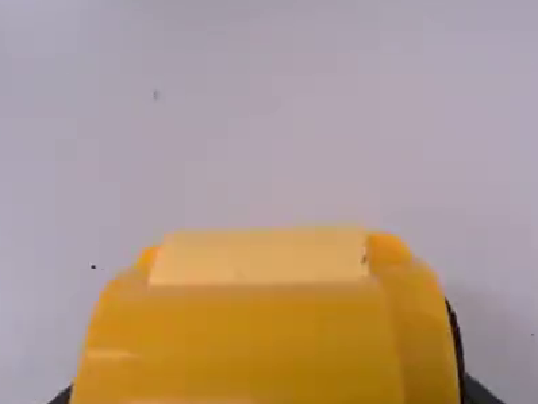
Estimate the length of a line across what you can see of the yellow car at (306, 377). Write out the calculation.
Real span ≈ 5.0 cm
Edge pixels: (76, 377), (458, 377)
Span in the image = 458 − 76 = 382 px
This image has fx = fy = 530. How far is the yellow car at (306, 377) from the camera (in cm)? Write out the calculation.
Depth = focal length × real span / span in the image = 530 × 5.0 / 382 = 6.9 cm
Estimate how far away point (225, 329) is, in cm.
6.7
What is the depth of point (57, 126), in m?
0.141
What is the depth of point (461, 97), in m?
0.133
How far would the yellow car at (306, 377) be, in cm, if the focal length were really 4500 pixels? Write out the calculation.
Depth = focal length × real span / span in the image = 4500 × 5.0 / 382 = 58.9 cm
